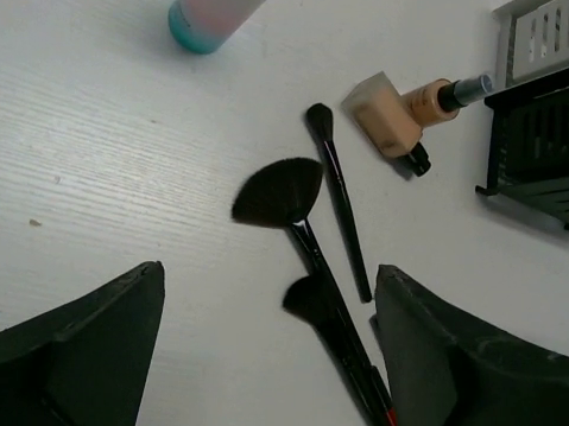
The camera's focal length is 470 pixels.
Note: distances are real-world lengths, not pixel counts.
Q: dist point (298, 304) to point (78, 125)?
A: 20.1cm.
Q: Point (4, 298) to point (1, 5), how far?
A: 17.8cm.
Q: Find the distance between point (78, 125) and the camera.
A: 29.9cm.
Q: Which is at a greater distance from the camera, point (416, 218) or point (286, 319)?
A: Point (416, 218).
Q: How far does the camera sit from point (4, 298)?
A: 26.9cm.
Q: i need the depth for point (1, 5)
A: 28.4cm.
